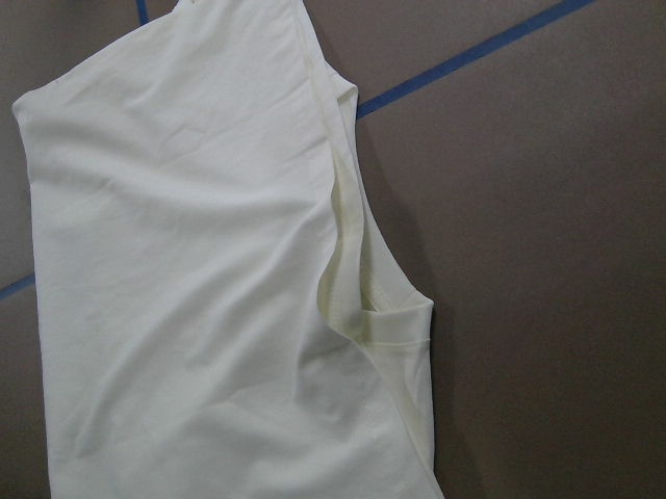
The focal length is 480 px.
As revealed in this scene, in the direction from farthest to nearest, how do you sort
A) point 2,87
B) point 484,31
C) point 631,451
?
point 2,87 → point 484,31 → point 631,451

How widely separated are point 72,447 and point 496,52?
0.429 m

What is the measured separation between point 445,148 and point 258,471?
0.242m

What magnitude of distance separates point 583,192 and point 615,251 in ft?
0.122

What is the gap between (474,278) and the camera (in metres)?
0.288

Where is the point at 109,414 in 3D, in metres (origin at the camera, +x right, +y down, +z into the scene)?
(-0.174, 0.129, 0.372)

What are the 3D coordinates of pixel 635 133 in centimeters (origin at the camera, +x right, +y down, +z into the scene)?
(16.9, -6.4, 26.9)

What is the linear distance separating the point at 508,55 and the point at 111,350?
36.4 centimetres

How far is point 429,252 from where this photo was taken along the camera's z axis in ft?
0.994

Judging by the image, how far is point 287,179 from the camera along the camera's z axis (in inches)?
13.84

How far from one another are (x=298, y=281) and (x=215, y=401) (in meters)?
0.100

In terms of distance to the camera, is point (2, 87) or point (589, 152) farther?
point (2, 87)

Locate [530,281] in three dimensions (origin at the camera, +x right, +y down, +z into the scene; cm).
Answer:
(11.2, 1.9, 27.5)

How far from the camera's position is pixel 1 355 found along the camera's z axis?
0.447 m

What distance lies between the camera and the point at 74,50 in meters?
0.500

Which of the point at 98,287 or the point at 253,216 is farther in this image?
the point at 98,287

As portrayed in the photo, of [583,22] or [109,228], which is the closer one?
[583,22]

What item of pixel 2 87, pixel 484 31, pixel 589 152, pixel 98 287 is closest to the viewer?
pixel 589 152

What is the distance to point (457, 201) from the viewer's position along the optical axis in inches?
11.90

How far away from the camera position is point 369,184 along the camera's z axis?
1.089ft

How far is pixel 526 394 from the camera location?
264mm

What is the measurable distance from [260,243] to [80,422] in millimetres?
209

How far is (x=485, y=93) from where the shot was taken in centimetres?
30.9
